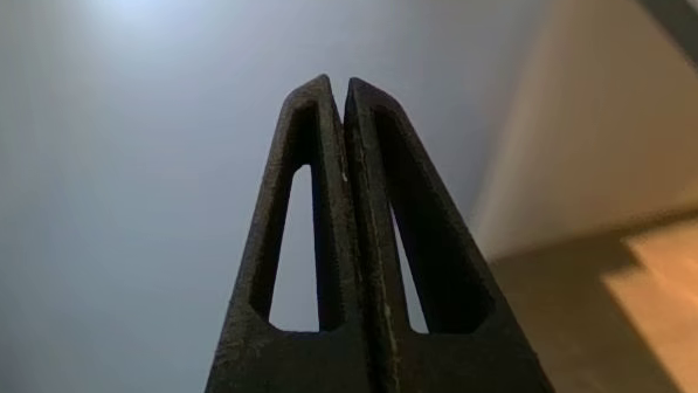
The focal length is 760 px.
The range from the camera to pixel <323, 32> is 61.3 centimetres.
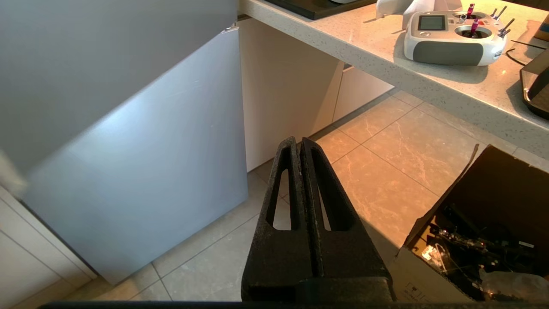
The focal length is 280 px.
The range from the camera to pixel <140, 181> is 78.3 centimetres.
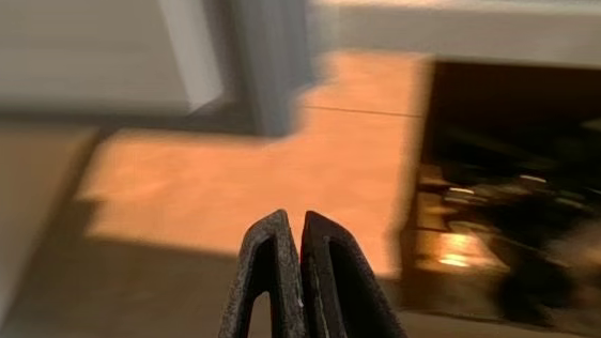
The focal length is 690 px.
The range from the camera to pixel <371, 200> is 132.8 centimetres.
